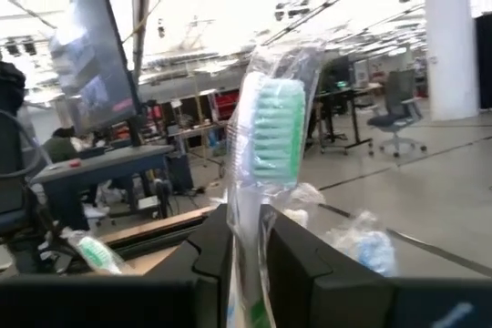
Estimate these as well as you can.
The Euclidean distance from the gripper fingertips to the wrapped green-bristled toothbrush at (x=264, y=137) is 3.1 cm.
